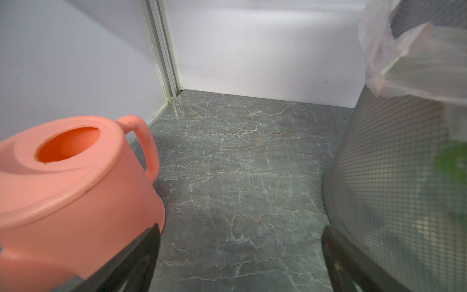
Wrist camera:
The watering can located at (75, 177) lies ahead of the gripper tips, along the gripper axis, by 2.4 cm.
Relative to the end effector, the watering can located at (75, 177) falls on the left.
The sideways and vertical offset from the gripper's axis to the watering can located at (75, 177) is 10.1 cm to the left and 2.3 cm up.
